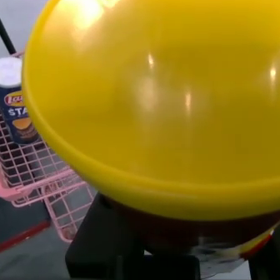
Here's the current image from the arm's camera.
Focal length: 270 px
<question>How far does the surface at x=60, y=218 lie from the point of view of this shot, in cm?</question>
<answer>Approximately 106.4 cm.</answer>
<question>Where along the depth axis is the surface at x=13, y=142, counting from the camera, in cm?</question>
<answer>Approximately 65.0 cm.</answer>
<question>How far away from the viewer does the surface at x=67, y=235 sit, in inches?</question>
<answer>Approximately 40.9 in.</answer>
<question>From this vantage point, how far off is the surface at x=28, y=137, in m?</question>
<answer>Approximately 0.637 m.</answer>
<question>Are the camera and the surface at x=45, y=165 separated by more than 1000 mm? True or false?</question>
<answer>False.</answer>
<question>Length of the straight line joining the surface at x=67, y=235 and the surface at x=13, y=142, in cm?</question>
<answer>Approximately 52.2 cm.</answer>
